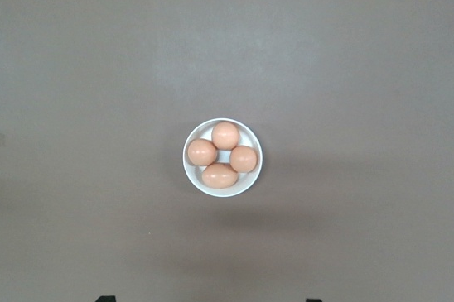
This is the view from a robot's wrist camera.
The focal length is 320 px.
I'd like to know the width of the egg seen at (226,135). Tell me briefly. Best guess: 0.039 m.
What depth would a depth sensor at the camera report for the egg seen at (226,135)? Tell me briefly. Roughly 0.466 m.
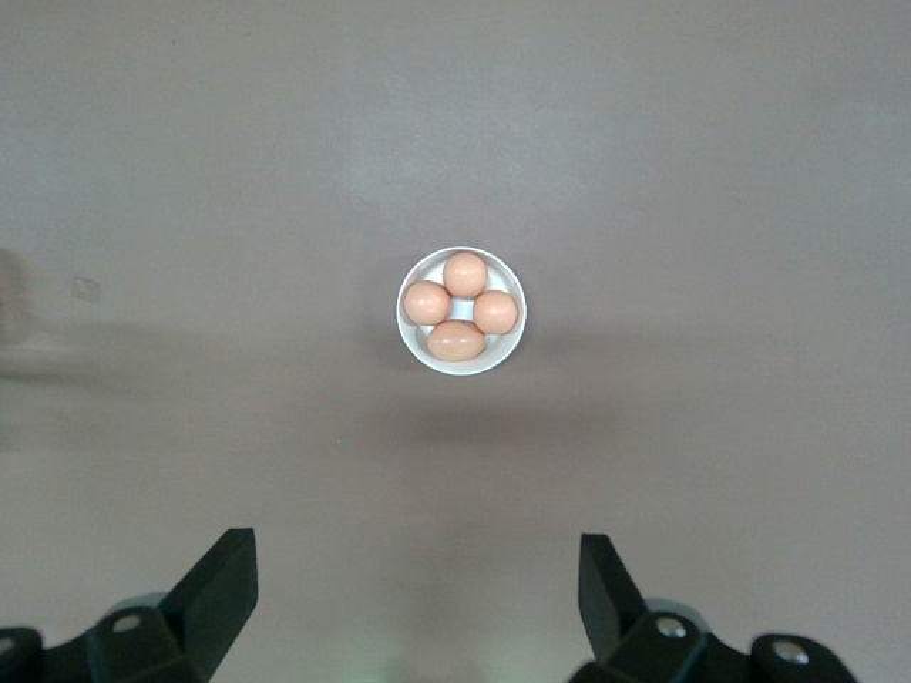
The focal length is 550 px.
I'd like to know the width of the white bowl. Tell me briefly. Best guess: 0.121 m.
What depth would a depth sensor at the camera report for the egg seen at (466,269)? Tell me briefly. Roughly 0.495 m.
